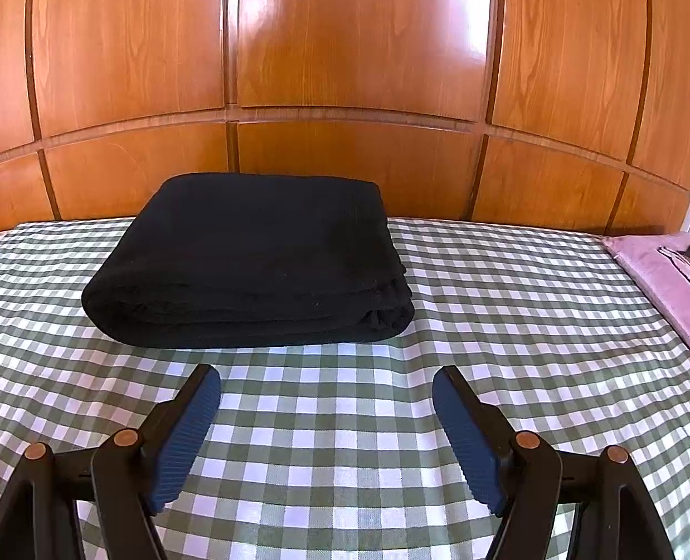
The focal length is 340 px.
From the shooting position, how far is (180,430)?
77 mm

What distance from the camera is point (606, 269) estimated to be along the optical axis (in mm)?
437

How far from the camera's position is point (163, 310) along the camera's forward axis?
0.27 meters

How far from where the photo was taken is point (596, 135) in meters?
0.48

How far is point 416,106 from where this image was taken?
1.499ft

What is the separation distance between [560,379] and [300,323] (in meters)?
0.26

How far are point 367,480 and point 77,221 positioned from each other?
0.60 m

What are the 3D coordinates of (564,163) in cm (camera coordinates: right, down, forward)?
(40.7, -20.8, 51.2)

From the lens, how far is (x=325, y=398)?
251mm

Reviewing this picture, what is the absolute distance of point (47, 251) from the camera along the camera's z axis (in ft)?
1.26

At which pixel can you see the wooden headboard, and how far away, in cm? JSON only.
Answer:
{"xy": [329, 54], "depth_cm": 40.6}

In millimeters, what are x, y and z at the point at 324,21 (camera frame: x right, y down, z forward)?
(-23, -356, 376)

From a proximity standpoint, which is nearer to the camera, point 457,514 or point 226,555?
point 226,555

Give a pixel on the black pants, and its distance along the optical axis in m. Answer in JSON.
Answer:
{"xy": [251, 266], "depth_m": 0.277}

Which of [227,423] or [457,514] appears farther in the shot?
[227,423]

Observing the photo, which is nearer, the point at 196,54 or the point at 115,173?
the point at 196,54

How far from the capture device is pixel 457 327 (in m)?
0.33

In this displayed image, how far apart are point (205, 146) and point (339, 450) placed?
46.1 cm

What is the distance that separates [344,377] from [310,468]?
0.09 meters

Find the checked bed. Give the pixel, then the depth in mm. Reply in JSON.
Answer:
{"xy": [356, 472], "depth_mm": 200}
